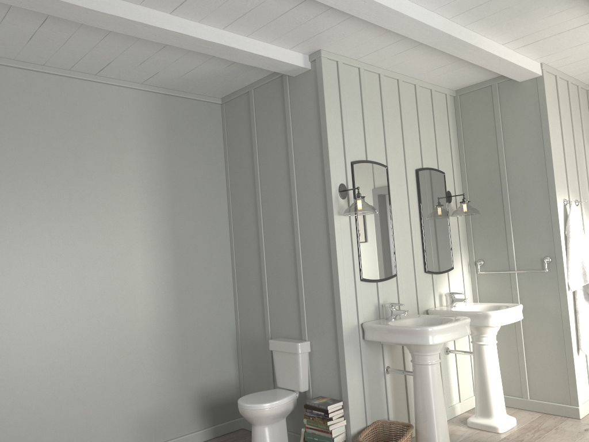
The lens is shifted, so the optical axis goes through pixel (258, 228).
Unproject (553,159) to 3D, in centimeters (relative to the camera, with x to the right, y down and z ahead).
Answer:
(231, -54, 400)

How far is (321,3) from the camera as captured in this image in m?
2.84

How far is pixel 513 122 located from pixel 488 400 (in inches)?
88.2

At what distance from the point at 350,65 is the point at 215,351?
2.43 metres

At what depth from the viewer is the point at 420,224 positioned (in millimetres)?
4077

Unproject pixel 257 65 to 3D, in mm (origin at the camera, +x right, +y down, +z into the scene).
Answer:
(-5, -1104, 3442)

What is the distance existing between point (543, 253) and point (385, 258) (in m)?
1.40

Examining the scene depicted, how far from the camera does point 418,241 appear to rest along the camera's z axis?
13.3 feet

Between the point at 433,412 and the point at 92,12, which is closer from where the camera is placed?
the point at 92,12

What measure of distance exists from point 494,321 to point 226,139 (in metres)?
2.52

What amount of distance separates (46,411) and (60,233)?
114cm

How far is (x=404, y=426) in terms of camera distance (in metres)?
3.43

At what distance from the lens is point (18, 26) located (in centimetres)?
287

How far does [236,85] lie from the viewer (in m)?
4.07

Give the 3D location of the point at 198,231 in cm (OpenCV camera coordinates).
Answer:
(-49, 2, 411)

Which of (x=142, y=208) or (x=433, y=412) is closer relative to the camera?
(x=433, y=412)

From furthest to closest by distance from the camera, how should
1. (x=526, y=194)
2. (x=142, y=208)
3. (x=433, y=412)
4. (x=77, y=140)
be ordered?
(x=526, y=194) → (x=142, y=208) → (x=77, y=140) → (x=433, y=412)

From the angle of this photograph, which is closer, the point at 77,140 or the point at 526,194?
the point at 77,140

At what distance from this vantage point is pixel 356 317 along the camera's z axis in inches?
137

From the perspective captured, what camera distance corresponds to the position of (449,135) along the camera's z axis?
14.8 feet

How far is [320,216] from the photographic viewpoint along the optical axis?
3.52 meters

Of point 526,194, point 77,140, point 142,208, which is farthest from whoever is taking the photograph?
point 526,194

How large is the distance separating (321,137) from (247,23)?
2.99ft
